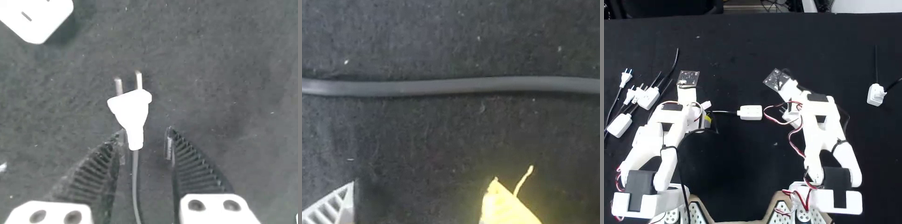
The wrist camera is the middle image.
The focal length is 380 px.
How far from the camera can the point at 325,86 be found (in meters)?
0.117

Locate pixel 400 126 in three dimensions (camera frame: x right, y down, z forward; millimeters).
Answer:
(-16, 5, 124)

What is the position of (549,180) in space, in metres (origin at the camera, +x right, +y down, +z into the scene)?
(0.033, 0.023, 0.134)

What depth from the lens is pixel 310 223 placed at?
9.3 cm

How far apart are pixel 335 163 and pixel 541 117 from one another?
0.069 m

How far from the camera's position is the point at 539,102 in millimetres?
130

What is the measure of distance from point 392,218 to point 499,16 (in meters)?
0.074

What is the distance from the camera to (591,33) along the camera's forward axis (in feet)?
0.427

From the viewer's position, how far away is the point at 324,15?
11.6cm

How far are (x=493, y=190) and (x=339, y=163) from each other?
0.167ft

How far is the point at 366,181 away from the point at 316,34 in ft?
0.163

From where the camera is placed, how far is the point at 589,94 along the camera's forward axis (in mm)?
132

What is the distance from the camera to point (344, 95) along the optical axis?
12.0 cm

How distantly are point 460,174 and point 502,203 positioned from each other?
20 mm

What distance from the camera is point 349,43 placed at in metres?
0.118

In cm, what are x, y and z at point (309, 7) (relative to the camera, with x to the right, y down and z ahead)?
(-4.3, -3.2, 11.5)

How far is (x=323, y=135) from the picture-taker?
120 mm
